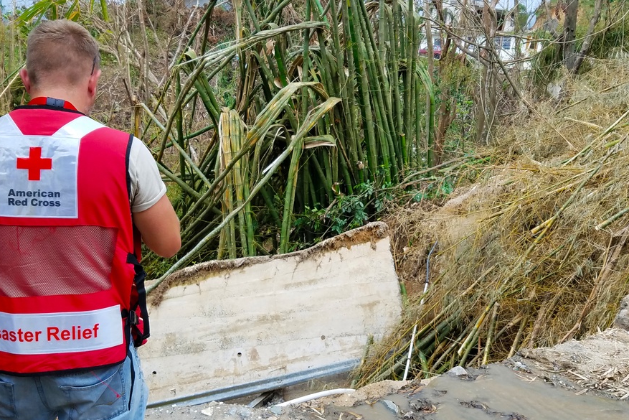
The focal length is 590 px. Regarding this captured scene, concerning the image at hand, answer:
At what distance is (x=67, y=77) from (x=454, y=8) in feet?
18.7

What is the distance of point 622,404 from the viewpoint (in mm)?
2234

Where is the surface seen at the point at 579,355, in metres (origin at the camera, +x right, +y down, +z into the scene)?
(1.12, 0.62, 2.51)

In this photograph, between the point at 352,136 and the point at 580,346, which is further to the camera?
the point at 352,136

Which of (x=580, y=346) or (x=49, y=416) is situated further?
(x=580, y=346)

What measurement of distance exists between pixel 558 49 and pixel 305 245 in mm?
3986

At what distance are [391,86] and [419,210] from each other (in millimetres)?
1005

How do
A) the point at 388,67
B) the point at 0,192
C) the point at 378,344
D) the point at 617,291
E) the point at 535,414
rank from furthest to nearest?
the point at 388,67, the point at 378,344, the point at 617,291, the point at 535,414, the point at 0,192

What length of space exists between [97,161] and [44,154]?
0.36ft

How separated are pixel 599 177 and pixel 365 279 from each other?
1.55 metres

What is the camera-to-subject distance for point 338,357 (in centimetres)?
382

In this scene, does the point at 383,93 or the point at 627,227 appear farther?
the point at 383,93

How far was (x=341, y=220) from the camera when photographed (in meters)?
4.31

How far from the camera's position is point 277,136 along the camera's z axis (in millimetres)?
4136

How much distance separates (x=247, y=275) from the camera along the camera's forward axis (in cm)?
370

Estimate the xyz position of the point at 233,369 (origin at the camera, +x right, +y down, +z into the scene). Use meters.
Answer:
(-0.50, 0.98, 3.63)

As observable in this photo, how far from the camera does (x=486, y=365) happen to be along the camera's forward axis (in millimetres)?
2672

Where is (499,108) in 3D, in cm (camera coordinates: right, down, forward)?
(191, -104, 609)

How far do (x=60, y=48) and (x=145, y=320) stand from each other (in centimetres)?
66

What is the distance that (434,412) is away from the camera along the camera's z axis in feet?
7.50

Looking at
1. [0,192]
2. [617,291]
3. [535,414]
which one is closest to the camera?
[0,192]

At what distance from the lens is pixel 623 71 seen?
15.1ft

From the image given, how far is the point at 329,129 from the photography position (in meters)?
4.29
